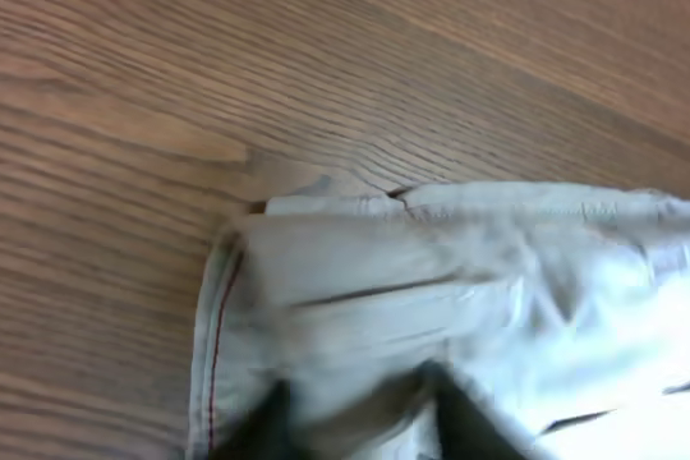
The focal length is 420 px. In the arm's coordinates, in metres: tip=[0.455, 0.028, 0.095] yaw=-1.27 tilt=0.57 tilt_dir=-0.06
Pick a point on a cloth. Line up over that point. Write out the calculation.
Cloth: pixel (580, 291)
Spot straight below the gripper: (325, 321)
Error right in the picture ≈ 0.126 m
Error up in the picture ≈ 0.012 m
Picture right, in the arm's axes = (cos(yaw), sin(yaw)) = (cos(-1.27), sin(-1.27)) = (0.296, -0.955)
Picture up, in the arm's axes = (-sin(yaw), cos(yaw)) = (0.955, 0.296)
Move = error right × picture right + error up × picture up = 0.126 × (0.296, -0.955) + 0.012 × (0.955, 0.296) = (0.049, -0.117) m
New position = tip + move = (0.455, 0.028) + (0.049, -0.117) = (0.504, -0.089) m
Distance to move = √(0.049² + (-0.117)²) = 0.127 m
Lined up before moving (within 0.02 m)? 0.127 ≥ 0.02, so no
